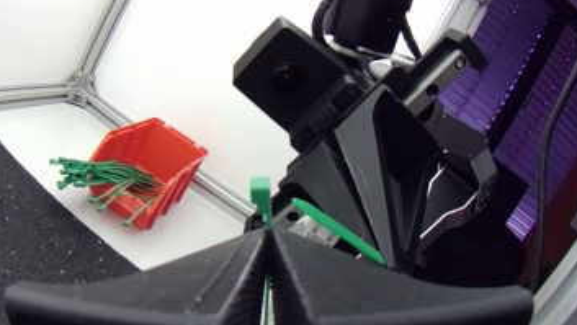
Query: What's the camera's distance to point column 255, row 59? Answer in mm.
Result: 184 mm
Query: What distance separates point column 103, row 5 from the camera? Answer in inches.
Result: 31.4 in
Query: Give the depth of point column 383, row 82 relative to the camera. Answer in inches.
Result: 6.8 in
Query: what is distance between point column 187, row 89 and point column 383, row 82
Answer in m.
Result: 0.745 m
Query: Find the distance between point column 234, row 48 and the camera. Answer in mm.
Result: 811 mm
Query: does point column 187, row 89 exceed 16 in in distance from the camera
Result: yes
